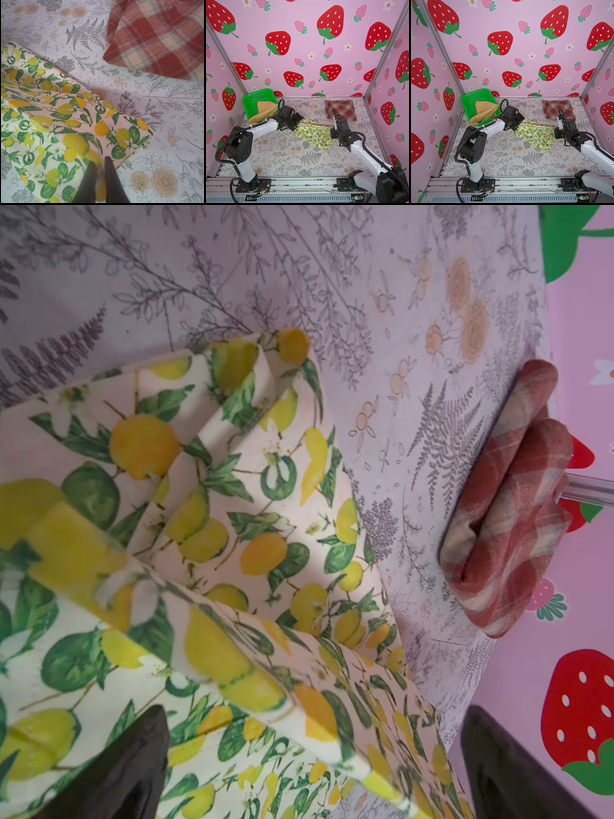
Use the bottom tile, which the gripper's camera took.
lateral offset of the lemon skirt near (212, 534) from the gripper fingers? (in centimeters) Lining my fingers up with the lemon skirt near (212, 534) takes a sideways move of 4.0 centimeters to the left.
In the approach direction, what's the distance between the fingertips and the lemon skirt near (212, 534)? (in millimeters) For the fingertips to be even with the lemon skirt near (212, 534), the arm must advance 60 millimeters.
